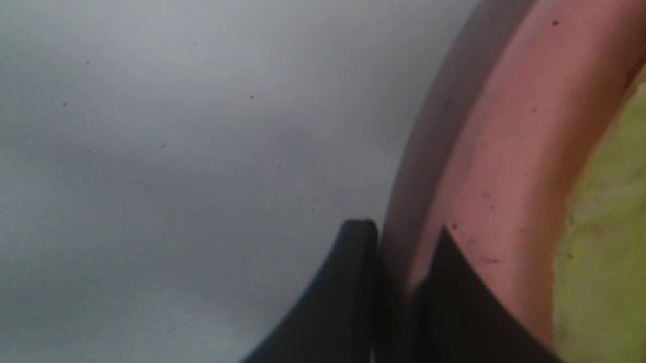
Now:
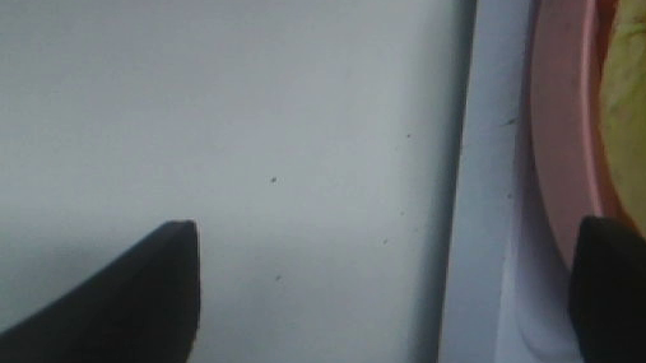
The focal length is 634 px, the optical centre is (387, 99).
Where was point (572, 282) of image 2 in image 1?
on the gripper
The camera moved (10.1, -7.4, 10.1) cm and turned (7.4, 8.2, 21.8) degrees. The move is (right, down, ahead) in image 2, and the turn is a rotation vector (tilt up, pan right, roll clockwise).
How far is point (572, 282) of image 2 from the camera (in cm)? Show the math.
In image 1: it moves with the camera, so can't triangulate
Depth ~ 12.3 cm
